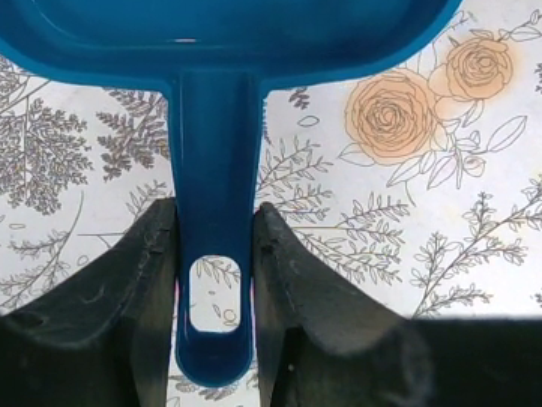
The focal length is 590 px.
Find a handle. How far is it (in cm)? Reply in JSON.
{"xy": [216, 104], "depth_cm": 13.4}
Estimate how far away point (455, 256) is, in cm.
25.8
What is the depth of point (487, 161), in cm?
25.1
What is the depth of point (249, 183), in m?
0.137
